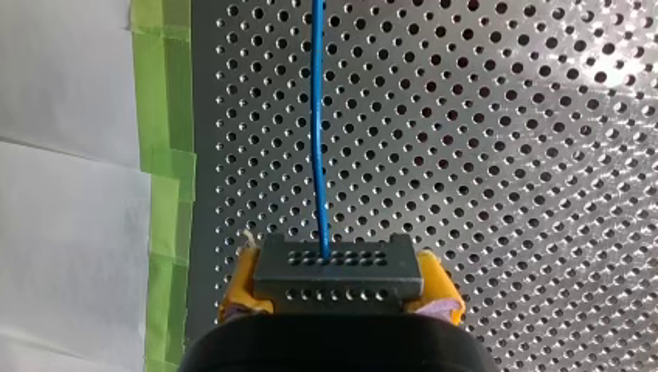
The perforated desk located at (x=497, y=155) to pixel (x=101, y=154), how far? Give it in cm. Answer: Around 34.5cm.
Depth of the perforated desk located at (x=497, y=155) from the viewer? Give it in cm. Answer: Around 37.4cm.
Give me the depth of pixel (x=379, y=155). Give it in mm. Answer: Around 388mm.
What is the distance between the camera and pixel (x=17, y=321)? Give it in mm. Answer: Around 533mm.
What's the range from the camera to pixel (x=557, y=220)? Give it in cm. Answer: Around 38.5cm.
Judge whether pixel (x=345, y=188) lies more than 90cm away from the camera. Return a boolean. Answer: False
